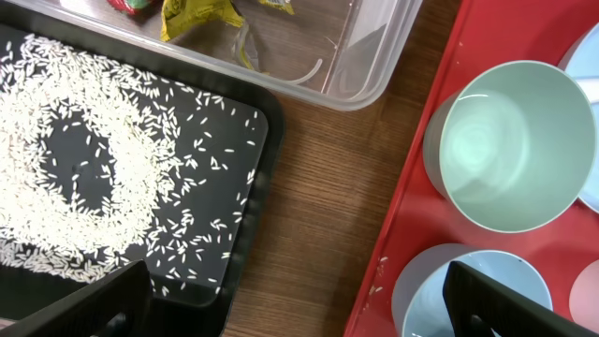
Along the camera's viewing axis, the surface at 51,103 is 209 mm out.
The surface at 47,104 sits 209 mm from the camera.
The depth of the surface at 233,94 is 223 mm.
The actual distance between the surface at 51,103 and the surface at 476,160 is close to 326 mm.
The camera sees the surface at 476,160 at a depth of 253 mm.
